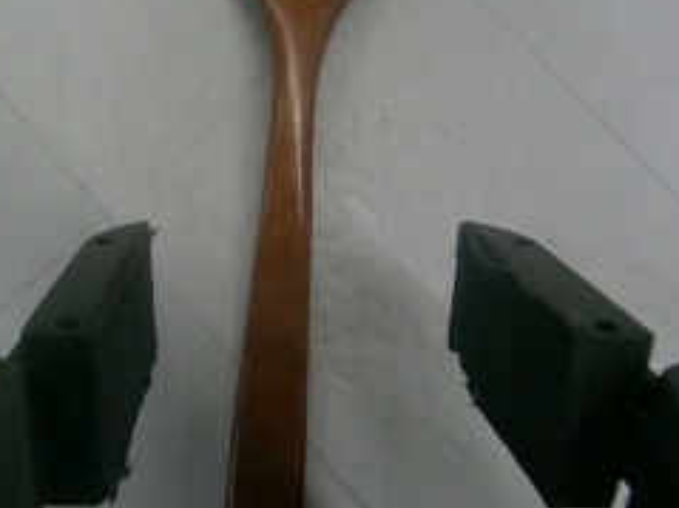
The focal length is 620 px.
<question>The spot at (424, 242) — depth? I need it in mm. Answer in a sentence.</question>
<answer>The camera is separated from the spot at (424, 242) by 135mm.</answer>
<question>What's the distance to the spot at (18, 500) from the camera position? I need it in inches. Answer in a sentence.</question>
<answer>In this image, the depth of the spot at (18, 500) is roughly 2.0in.</answer>
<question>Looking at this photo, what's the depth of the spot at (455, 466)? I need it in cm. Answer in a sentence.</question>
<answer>In this image, the depth of the spot at (455, 466) is roughly 13.6cm.</answer>
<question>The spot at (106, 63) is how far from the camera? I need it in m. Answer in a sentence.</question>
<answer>The spot at (106, 63) lies at roughly 0.128m from the camera.</answer>
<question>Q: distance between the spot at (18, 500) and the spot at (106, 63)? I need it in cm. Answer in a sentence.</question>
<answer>A straight line from the spot at (18, 500) to the spot at (106, 63) would be 10.2cm long.</answer>
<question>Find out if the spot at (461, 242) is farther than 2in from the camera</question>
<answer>Yes.</answer>
